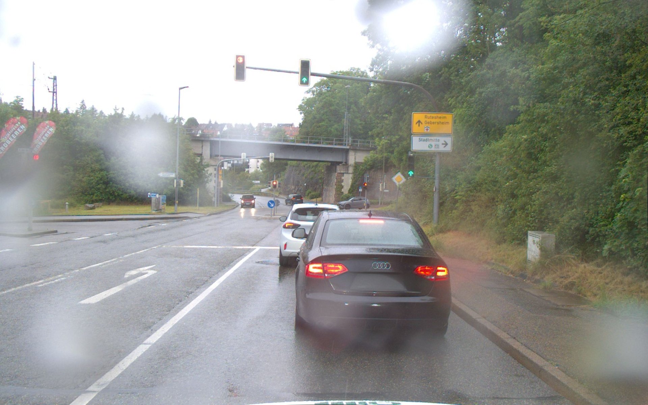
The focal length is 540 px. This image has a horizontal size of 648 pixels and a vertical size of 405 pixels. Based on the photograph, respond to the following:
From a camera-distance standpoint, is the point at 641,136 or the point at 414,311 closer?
the point at 414,311

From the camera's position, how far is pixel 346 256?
558 centimetres

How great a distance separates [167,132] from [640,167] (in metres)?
60.9

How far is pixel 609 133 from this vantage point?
9503 millimetres

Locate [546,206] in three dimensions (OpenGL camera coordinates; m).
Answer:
(4.98, -0.15, -12.50)

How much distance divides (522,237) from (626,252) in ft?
14.9

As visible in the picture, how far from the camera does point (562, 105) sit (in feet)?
37.2

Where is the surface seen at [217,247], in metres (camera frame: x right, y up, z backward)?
(-3.57, -1.47, -17.39)

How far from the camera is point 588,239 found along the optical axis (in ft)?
36.0

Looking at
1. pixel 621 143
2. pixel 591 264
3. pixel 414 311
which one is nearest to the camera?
pixel 414 311

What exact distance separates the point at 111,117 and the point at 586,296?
208 feet

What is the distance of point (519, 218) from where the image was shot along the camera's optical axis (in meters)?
13.5

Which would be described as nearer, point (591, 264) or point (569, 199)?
point (591, 264)

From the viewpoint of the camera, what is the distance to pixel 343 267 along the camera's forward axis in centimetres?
596

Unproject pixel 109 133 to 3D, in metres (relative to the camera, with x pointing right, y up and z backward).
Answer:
(-25.59, 7.34, -63.52)

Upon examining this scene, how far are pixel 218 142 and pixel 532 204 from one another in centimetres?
6761

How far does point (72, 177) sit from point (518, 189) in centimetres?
5421

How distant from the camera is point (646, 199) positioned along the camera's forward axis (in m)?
8.68

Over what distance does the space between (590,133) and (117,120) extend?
6112cm

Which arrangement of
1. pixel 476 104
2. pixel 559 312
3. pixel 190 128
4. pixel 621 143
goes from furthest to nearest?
pixel 190 128, pixel 476 104, pixel 621 143, pixel 559 312

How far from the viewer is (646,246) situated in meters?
8.67

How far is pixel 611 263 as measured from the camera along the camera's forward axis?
32.6 feet

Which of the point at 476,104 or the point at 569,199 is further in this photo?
the point at 476,104
